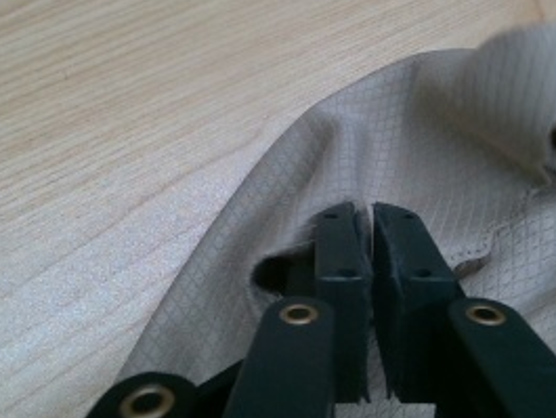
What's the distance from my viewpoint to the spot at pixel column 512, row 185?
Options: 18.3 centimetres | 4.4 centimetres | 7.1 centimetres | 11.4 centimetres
11.4 centimetres
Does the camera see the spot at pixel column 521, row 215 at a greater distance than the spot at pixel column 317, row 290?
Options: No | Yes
Yes
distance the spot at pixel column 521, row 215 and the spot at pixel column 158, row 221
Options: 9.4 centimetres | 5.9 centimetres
9.4 centimetres
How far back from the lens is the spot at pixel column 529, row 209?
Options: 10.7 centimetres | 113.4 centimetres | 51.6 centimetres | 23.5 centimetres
10.7 centimetres
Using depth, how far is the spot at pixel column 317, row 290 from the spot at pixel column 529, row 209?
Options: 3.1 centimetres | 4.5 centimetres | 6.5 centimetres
6.5 centimetres
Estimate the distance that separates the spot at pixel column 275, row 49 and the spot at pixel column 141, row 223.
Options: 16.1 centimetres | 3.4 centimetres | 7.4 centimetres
7.4 centimetres
